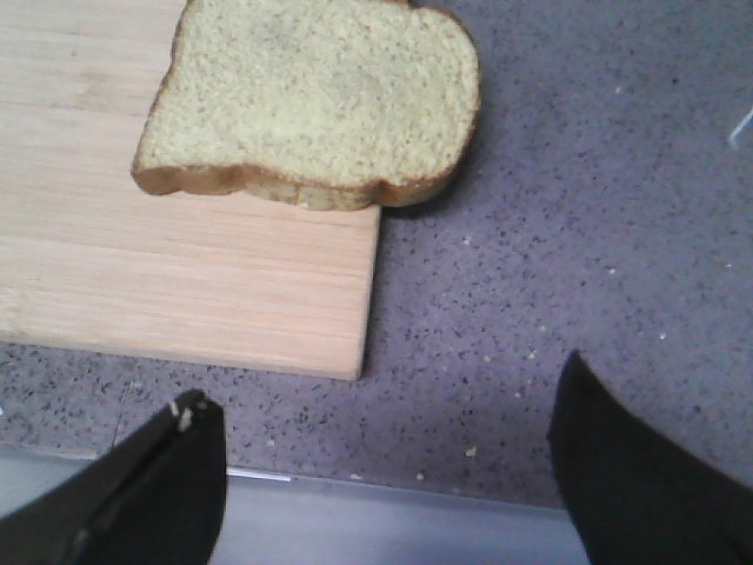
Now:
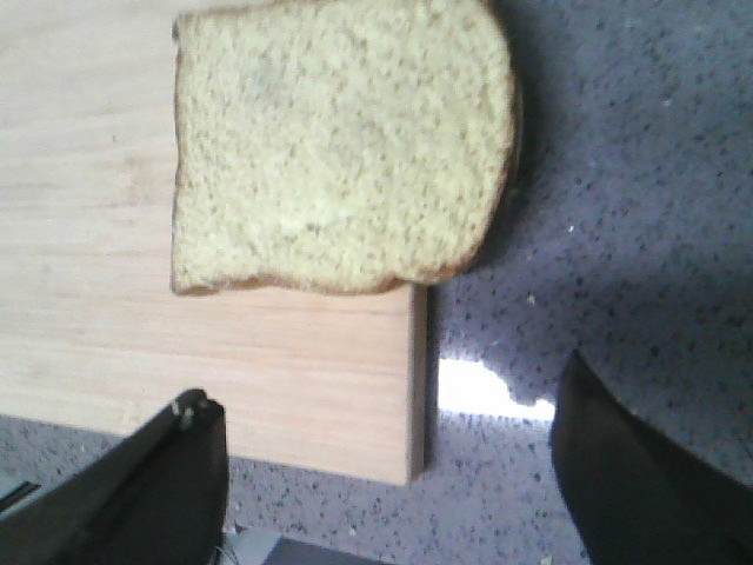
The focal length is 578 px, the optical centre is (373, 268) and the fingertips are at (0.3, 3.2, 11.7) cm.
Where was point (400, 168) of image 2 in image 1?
[392, 107]
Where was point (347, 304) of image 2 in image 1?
[314, 216]
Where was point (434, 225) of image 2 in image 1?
[417, 149]
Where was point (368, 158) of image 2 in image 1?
[365, 96]
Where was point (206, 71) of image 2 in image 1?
[216, 13]
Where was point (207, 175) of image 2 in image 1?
[200, 84]
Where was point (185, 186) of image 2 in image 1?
[172, 88]
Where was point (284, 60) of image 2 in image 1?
[295, 22]
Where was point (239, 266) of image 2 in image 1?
[222, 156]
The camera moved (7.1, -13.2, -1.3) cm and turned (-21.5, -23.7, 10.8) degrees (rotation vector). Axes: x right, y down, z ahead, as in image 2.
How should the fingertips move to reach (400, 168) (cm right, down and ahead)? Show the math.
Match in image 1: (392, 107)
Lens distortion: small
Without the rotation = (392, 107) rotated by (21.5, 23.7, -10.8) degrees = (617, -235)
Disparity in y = -235 − 168 = -403 px
Pixels from centre = -235 − 268 = -503 px
Depth = (focal length × move down − pixels from centre × move ahead) ÷ disparity = (578 × (-13.2) − (-503) × (-1.3)) ÷ (-403) = (-7629.6 − 653.9) ÷ (-403) = -8283.5 ÷ (-403) = 20.6 cm
Right of the camera = (x − centre x) × depth ÷ focal length = (400 − 373) × 20.6 ÷ 578 = 1.0 cm
Down from the camera = (y − centre y) × depth ÷ focal length = (168 − 268) × 20.6 ÷ 578 = -3.6 cm
From the fingertips = (right, down, depth) − fingertips = (1.0, -3.6, 20.6) − (0.3, 3.2, 11.7) = (0.7, -6.8, 8.9) cm
Would closing now pinch that exact spot? no
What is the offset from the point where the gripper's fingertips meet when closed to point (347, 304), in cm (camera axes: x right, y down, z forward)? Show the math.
Match in image 1: (314, 216)
Lens distortion: small
Without the rotation = (314, 216) rotated by (21.5, 23.7, -10.8) degrees = (534, -42)
Disparity in y = -42 − 304 = -346 px
Pixels from centre = -42 − 268 = -310 px
Depth = (focal length × move down − pixels from centre × move ahead) ÷ disparity = (578 × (-13.2) − (-310) × (-1.3)) ÷ (-346) = (-7629.6 − 403) ÷ (-346) = -8032.6 ÷ (-346) = 23.2 cm
Right of the camera = (x − centre x) × depth ÷ focal length = (347 − 373) × 23.2 ÷ 578 = -1.0 cm
Down from the camera = (y − centre y) × depth ÷ focal length = (304 − 268) × 23.2 ÷ 578 = 1.4 cm
From the fingertips = (right, down, depth) − fingertips = (-1.0, 1.4, 23.2) − (0.3, 3.2, 11.7) = (-1.3, -1.8, 11.5) cm
Would closing now pinch that exact spot? no
